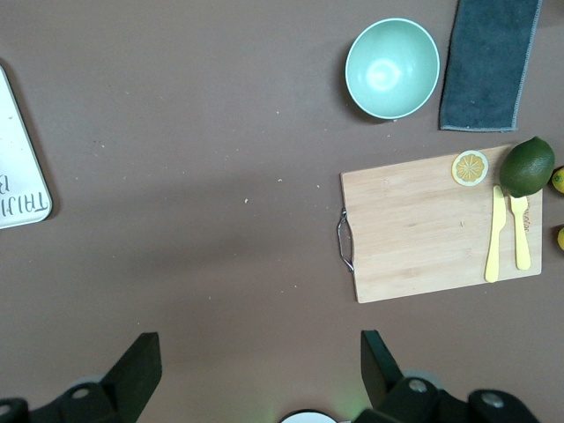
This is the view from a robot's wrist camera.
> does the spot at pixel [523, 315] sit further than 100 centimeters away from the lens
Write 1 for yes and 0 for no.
0
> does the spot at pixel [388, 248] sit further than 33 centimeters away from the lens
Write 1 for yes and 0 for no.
1
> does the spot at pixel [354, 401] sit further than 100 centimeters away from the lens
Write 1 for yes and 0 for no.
0
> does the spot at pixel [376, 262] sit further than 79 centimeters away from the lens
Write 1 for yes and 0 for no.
0
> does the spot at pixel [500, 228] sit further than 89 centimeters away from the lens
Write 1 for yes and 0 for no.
0
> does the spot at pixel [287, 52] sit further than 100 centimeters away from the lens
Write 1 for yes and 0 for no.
0
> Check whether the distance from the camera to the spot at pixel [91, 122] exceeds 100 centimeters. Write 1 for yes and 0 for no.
0
